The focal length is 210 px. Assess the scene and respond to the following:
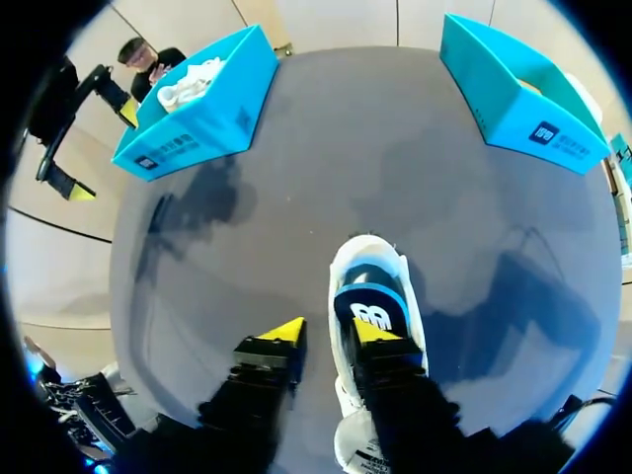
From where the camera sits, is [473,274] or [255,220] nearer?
[473,274]

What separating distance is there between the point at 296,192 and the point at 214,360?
0.993 feet

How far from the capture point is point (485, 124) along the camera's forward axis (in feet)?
0.746

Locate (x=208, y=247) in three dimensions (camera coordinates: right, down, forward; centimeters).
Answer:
(-19.7, 0.7, 30.0)

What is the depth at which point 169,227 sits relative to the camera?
1.088ft

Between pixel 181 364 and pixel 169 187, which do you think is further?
pixel 169 187

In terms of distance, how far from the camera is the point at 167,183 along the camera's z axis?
14.21 inches

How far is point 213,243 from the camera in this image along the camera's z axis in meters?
0.299

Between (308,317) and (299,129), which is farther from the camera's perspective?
(299,129)

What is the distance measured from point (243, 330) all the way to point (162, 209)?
328mm

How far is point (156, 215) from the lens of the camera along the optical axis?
1.148ft

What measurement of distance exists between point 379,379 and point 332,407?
22.7 cm

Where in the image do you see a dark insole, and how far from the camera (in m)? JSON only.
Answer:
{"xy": [372, 300], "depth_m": 0.141}

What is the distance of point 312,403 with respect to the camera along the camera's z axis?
22.6cm

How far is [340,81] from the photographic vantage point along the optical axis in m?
0.319

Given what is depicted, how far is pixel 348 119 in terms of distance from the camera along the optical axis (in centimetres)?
29.6

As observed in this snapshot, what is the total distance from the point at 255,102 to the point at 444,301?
45.2 cm

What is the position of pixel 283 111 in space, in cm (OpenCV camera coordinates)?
(-8.5, -24.6, 32.6)
